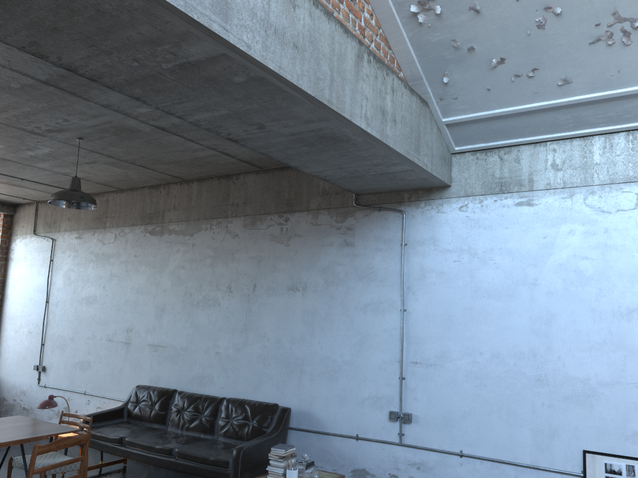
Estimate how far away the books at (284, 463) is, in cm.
544.6
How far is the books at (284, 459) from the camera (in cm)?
544.4
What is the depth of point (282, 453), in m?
5.449
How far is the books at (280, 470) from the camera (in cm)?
543.1
